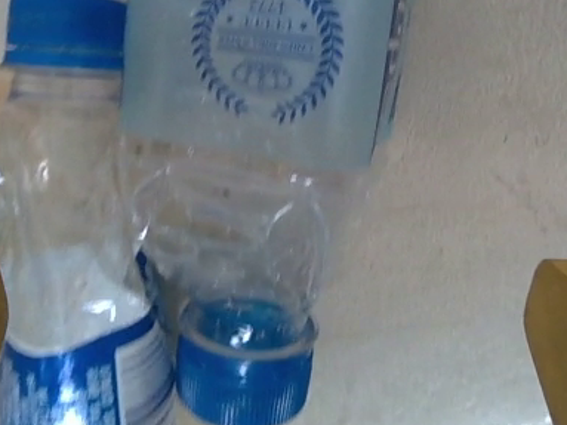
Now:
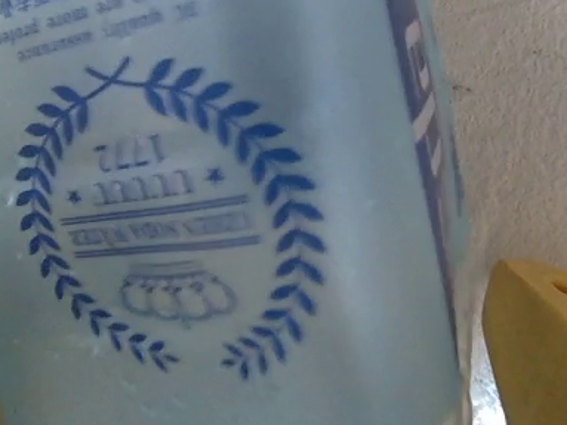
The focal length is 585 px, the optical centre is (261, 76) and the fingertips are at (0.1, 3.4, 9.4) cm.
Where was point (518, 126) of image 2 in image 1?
[541, 3]
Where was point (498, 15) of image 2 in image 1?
out of view
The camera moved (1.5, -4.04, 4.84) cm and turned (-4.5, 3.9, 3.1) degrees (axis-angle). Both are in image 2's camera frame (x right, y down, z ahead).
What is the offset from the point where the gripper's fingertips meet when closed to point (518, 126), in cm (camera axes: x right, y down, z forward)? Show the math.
Match in image 1: (541, 3)
Lens distortion: small
Corrected for the turn = (541, 3) rotated by (4.5, -3.9, -3.1) degrees = (492, -55)
Shift in y = -55 - 126 = -181 px
Pixels from centre = -55 - 76 = -131 px
Depth = (focal length × move down - pixels from centre × move ahead) / shift = (585 × (-4.04) - (-131) × 4.84) / (-181) = (-2363.4 - (-634.04)) / (-181) = -1729.36 / (-181) = 9.6 cm
Right of the camera = (x - centre x) × depth / focal length = (518 - 261) × 9.6 / 585 = 4.2 cm
Down from the camera = (y - centre y) × depth / focal length = (126 - 76) × 9.6 / 585 = 0.8 cm
Offset = (right, down, depth) - fingertips = (4.2, 0.8, 9.6) - (0.1, 3.4, 9.4) = (4.1, -2.6, 0.2) cm
If I closed now, would that point be between the fingertips? no
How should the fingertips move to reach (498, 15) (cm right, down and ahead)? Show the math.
Match in image 1: out of view, so can't triangulate
Estimated depth ≈ 9.2 cm
Right of the camera = (x - centre x) × depth / focal length = (498 - 261) × 9.2 / 585 = 3.7 cm
Down from the camera = (y - centre y) × depth / focal length = (15 - 76) × 9.2 / 585 = -1.0 cm
Offset = (right, down, depth) - fingertips = (3.7, -1.0, 9.2) - (0.1, 3.4, 9.4) = (3.6, -4.4, -0.2) cm
If I closed now, would that point be between the fingertips? no
